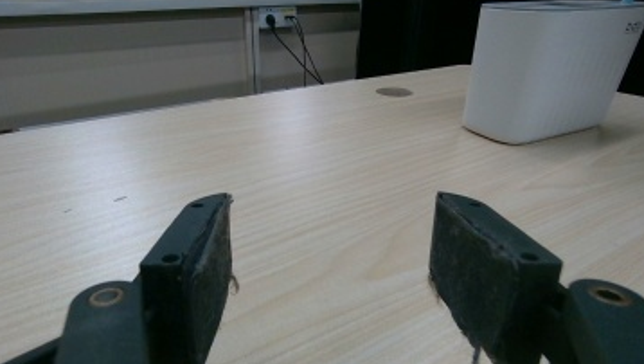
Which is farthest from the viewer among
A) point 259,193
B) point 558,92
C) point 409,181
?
point 558,92

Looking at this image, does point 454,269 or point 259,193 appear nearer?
point 454,269

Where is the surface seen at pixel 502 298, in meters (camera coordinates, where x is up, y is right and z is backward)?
(-0.022, 0.034, -0.074)

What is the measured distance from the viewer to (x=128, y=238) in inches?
8.36

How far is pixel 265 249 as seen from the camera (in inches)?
8.23

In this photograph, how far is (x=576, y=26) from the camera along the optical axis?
1.032ft

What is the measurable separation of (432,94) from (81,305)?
0.513 m

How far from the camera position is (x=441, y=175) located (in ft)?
0.985

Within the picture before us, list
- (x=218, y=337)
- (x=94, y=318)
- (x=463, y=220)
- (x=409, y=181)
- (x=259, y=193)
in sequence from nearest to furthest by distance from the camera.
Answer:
(x=94, y=318) < (x=463, y=220) < (x=218, y=337) < (x=259, y=193) < (x=409, y=181)

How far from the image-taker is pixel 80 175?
0.280 metres

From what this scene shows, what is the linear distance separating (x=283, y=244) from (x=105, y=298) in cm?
15.2

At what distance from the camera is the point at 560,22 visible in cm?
30.8

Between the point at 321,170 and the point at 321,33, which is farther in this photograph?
the point at 321,33

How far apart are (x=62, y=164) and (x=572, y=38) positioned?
41.6cm

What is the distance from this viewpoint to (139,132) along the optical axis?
1.201ft

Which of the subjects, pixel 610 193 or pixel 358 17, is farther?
pixel 358 17

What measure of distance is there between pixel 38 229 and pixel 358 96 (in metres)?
0.384

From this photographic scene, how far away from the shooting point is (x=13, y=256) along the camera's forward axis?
0.194 metres

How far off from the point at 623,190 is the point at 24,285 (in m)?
0.378

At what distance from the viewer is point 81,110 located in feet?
4.364

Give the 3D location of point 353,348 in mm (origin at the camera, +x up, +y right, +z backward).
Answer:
(-67, 12, -155)

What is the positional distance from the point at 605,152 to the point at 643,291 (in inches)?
7.90

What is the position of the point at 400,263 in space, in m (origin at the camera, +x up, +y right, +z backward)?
(-0.043, 0.040, -0.204)
